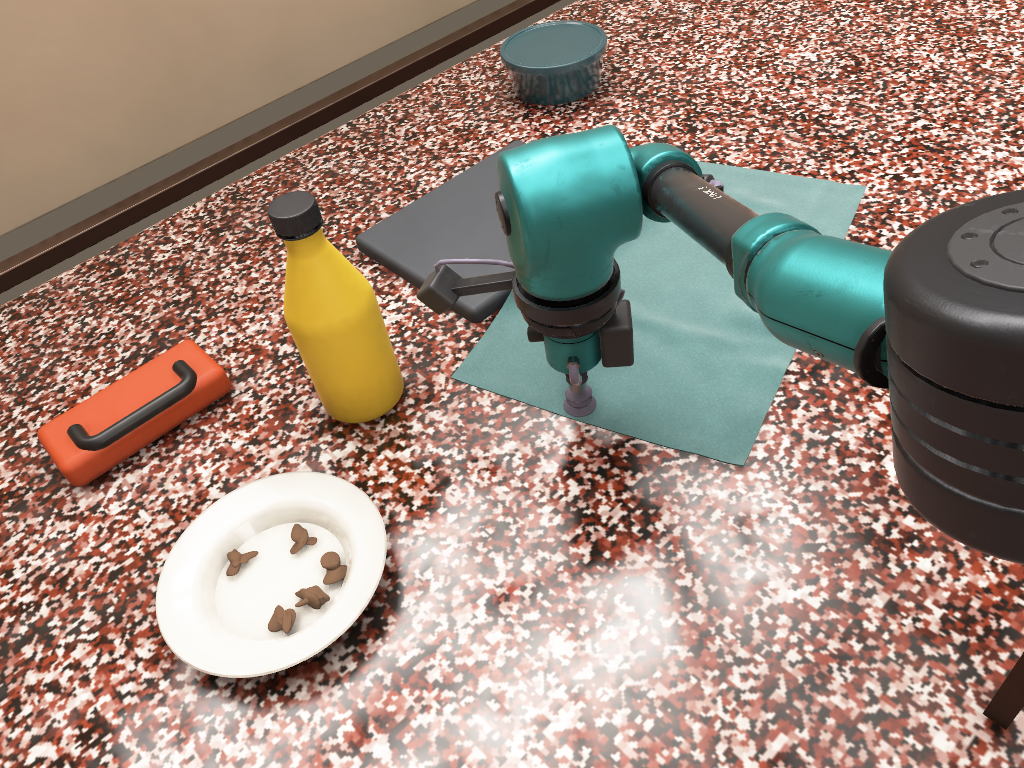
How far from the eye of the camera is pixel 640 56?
1.000m

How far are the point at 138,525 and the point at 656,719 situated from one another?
1.267 feet

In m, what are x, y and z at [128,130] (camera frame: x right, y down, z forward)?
(-0.473, -0.312, 1.006)

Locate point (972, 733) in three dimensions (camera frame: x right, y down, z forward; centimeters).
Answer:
(23.6, 17.9, 41.9)

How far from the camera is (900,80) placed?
877 millimetres

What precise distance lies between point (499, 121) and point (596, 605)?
2.037 feet

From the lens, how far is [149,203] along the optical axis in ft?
3.003

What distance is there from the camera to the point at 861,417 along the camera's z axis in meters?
0.569

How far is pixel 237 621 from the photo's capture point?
51.8 cm

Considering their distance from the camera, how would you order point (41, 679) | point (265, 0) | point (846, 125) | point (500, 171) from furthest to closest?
point (265, 0)
point (846, 125)
point (41, 679)
point (500, 171)

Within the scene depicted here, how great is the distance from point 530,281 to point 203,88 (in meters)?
0.751

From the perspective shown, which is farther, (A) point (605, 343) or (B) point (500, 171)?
(A) point (605, 343)

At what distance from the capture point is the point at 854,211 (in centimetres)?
72.8

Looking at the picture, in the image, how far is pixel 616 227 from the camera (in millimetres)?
466

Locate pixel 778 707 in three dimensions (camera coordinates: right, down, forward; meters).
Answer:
(0.144, 0.175, 0.441)

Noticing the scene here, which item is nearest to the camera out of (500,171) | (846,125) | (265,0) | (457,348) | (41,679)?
(500,171)

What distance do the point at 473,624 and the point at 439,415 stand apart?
0.179 m

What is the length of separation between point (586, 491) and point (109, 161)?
0.790 metres

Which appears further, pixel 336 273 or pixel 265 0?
pixel 265 0

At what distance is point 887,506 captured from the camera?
1.697ft

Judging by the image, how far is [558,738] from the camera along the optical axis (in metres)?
0.445

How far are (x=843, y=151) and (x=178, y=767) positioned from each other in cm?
75.8

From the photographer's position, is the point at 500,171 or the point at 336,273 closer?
the point at 500,171
